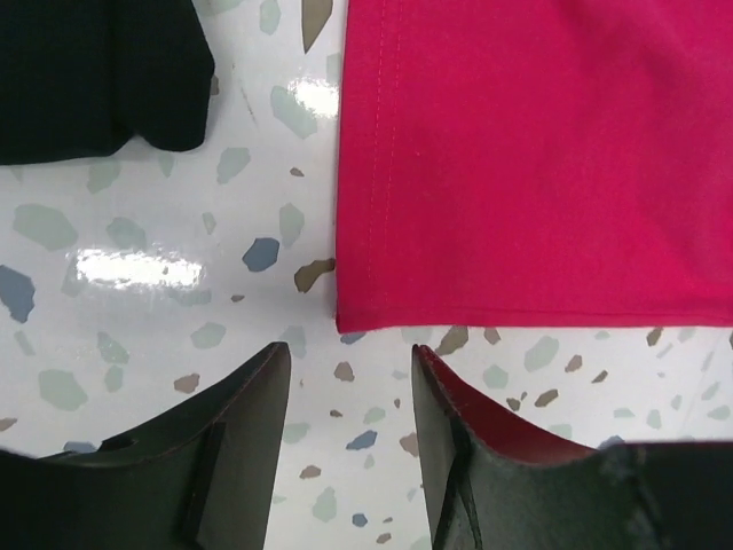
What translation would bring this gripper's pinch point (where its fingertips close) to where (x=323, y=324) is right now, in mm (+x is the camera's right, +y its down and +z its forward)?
(-13, -5, 44)

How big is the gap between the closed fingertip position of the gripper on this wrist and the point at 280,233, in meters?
0.06

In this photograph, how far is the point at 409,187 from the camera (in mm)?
180

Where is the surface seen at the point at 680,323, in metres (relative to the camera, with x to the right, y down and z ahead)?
(0.163, 0.024, 0.235)

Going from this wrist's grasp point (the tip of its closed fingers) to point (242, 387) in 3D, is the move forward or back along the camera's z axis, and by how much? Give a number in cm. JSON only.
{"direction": "back", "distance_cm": 4.6}

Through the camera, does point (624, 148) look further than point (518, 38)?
Yes

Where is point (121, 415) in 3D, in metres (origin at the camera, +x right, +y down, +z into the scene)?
(-0.105, 0.057, 0.184)

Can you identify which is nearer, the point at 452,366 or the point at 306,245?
the point at 306,245

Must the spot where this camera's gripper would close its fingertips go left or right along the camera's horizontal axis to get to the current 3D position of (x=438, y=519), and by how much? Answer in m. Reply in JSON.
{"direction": "right", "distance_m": 0.022}

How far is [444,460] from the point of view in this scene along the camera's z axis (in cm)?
8.8

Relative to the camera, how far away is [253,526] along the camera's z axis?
10.3 cm

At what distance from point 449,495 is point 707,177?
0.21 m

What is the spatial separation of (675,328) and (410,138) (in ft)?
0.59

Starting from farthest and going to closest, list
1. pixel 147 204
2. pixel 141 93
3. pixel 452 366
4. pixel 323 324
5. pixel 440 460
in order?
pixel 452 366, pixel 323 324, pixel 147 204, pixel 141 93, pixel 440 460

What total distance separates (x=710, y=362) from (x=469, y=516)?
0.26 metres

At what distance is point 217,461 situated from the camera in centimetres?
7.7

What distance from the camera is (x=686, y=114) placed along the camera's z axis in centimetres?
19.3

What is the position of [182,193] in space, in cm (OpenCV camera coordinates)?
(-7.0, -3.1, 16.3)

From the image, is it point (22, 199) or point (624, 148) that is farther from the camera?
point (624, 148)

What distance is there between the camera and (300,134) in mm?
166

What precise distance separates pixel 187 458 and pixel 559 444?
0.06 metres

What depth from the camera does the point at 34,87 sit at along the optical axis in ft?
0.43

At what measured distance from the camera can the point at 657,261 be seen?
0.719ft

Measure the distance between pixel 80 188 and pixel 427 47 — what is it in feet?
0.44

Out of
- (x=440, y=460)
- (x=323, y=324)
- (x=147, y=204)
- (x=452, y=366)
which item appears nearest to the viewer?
(x=440, y=460)

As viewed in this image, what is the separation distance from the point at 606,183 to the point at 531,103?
0.173ft

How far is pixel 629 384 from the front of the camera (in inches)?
9.59
